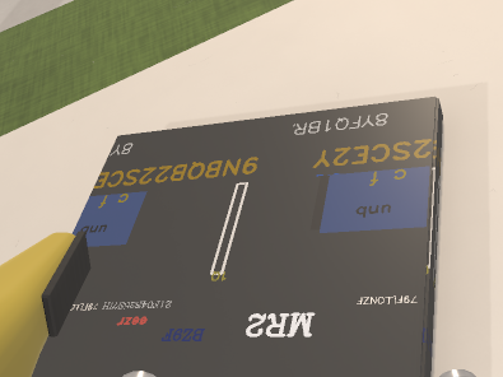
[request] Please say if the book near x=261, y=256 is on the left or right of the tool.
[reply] Left, I think.
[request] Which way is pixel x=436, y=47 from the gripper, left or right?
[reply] Right, no doubt.
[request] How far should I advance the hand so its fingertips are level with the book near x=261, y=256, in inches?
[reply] Still 3.6 in.
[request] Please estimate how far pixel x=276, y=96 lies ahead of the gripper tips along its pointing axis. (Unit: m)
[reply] 0.184 m from the fingertips.
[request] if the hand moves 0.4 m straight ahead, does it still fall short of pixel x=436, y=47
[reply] Nope.
